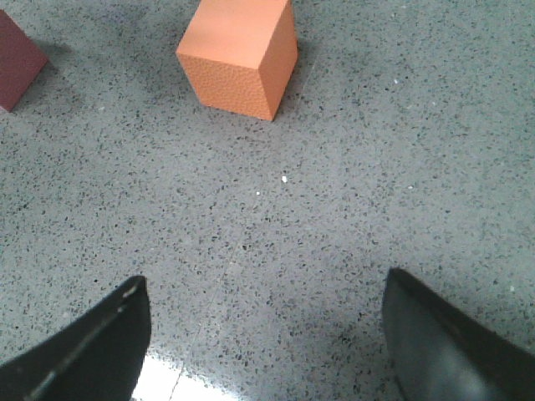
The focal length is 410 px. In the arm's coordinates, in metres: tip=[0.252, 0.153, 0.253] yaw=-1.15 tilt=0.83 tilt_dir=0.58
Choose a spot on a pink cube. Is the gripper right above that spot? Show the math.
Pink cube: pixel (17, 59)
Going straight down, the gripper lands at: (319, 350)
Offset right in the picture ~ -0.227 m
Offset up in the picture ~ 0.229 m
Picture right, in the arm's axes = (cos(yaw), sin(yaw)) = (cos(-1.15), sin(-1.15)) = (0.408, -0.913)
Picture up, in the arm's axes = (-sin(yaw), cos(yaw)) = (0.913, 0.408)
Move = offset right * picture right + offset up * picture up = -0.227 * (0.408, -0.913) + 0.229 * (0.913, 0.408) = (0.116, 0.301) m
Target = tip + move = (0.252, 0.153) + (0.116, 0.301) = (0.368, 0.454) m
Length of the move = sqrt(0.116**2 + 0.301**2) = 0.323 m
Lined up (within 0.02 m)? 0.323 >= 0.02, so no
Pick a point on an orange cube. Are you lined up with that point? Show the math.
Orange cube: pixel (241, 53)
Going straight down, the gripper lands at: (319, 350)
Offset right in the picture ~ -0.031 m
Offset up in the picture ~ 0.171 m
Picture right, in the arm's axes = (cos(yaw), sin(yaw)) = (cos(-1.15), sin(-1.15)) = (0.408, -0.913)
Picture up, in the arm's axes = (-sin(yaw), cos(yaw)) = (0.913, 0.408)
Move = offset right * picture right + offset up * picture up = -0.031 * (0.408, -0.913) + 0.171 * (0.913, 0.408) = (0.143, 0.098) m
Target = tip + move = (0.252, 0.153) + (0.143, 0.098) = (0.395, 0.251) m
Length of the move = sqrt(0.143**2 + 0.098**2) = 0.173 m
Lined up (within 0.02 m)? 0.173 >= 0.02, so no
